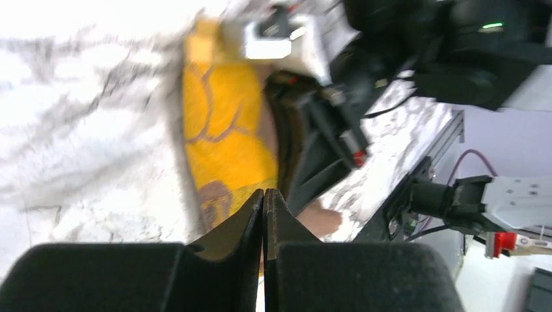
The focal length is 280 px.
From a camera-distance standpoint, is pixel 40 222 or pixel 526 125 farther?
pixel 526 125

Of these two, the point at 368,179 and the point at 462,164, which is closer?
the point at 368,179

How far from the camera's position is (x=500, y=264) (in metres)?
2.077

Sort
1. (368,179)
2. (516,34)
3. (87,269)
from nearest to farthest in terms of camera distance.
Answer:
1. (87,269)
2. (516,34)
3. (368,179)

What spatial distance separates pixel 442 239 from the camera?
28.35 inches

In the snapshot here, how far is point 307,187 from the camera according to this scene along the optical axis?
26.1 centimetres

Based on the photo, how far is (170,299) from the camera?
0.102ft

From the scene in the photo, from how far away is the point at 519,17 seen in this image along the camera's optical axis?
0.193m

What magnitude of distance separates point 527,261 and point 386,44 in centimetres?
262.6

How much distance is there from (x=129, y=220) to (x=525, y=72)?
290 mm

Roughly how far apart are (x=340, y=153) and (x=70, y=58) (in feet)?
0.654

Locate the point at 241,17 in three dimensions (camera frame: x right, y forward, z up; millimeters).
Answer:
(-25, 186, 94)

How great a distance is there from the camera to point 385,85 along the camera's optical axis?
24.6 centimetres

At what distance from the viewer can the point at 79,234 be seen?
174 mm

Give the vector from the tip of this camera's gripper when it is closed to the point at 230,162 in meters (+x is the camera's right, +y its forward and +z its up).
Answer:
(-0.031, 0.076, 0.016)

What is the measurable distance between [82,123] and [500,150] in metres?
0.828

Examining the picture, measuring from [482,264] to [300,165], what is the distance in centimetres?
257.2

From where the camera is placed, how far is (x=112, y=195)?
0.607ft

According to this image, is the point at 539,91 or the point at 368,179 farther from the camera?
the point at 368,179

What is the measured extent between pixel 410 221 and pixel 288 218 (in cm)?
50.4

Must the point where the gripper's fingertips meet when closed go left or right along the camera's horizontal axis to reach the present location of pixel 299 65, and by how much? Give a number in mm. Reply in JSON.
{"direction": "right", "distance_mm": 23}

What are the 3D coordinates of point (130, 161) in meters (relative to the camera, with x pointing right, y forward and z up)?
(-0.100, 0.190, -0.001)

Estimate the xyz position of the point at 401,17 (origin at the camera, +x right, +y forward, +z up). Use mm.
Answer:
(93, 210, 107)

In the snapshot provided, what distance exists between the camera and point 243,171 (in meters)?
0.235

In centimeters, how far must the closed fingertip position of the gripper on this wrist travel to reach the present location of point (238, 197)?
9.1

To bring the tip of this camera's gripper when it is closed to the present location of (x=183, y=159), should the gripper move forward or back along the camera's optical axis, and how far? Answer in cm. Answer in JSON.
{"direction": "forward", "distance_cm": 6.7}

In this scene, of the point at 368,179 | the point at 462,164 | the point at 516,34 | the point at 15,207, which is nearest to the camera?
the point at 15,207
